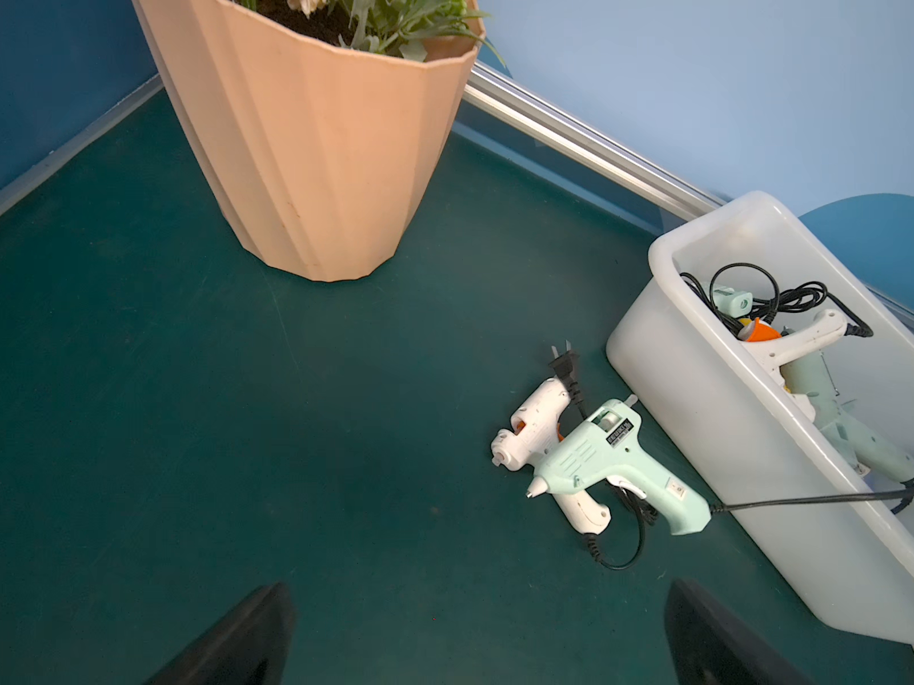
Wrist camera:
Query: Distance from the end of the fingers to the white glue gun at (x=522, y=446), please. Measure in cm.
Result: I estimate 19.8 centimeters.
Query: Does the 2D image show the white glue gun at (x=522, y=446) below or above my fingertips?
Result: In the 2D image, the white glue gun at (x=522, y=446) is above the fingertips.
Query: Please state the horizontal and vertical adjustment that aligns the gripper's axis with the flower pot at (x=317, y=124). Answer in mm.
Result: To center the flower pot at (x=317, y=124) on the tool axis, the gripper moves 84 millimeters left and 104 millimeters up.
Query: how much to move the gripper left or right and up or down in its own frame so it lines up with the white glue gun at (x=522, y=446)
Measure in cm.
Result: In the end effector's frame, pointing the fingers straight at the white glue gun at (x=522, y=446) calls for a shift of 3.0 centimeters right and 9.2 centimeters down.
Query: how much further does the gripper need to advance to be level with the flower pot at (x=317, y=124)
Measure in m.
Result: It's 0.164 meters.
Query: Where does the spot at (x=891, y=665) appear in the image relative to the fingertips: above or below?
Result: The spot at (x=891, y=665) appears below the fingertips in the image.
